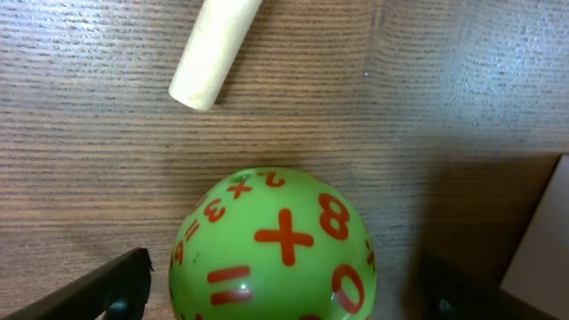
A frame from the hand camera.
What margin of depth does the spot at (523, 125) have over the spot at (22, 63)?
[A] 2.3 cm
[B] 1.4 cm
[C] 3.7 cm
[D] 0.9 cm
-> [C] 3.7 cm
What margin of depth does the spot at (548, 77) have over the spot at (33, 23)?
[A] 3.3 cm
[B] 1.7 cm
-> [A] 3.3 cm
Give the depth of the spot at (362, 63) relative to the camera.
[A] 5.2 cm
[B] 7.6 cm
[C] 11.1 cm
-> [C] 11.1 cm
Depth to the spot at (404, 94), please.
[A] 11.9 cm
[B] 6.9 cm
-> [A] 11.9 cm
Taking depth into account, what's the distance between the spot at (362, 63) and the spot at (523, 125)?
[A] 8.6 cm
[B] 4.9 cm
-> [A] 8.6 cm
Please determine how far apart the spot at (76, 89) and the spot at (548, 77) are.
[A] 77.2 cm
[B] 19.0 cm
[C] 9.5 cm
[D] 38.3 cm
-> [B] 19.0 cm
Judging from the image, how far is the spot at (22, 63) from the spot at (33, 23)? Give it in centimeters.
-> 1.4 cm
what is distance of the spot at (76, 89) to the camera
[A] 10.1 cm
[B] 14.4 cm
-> [A] 10.1 cm
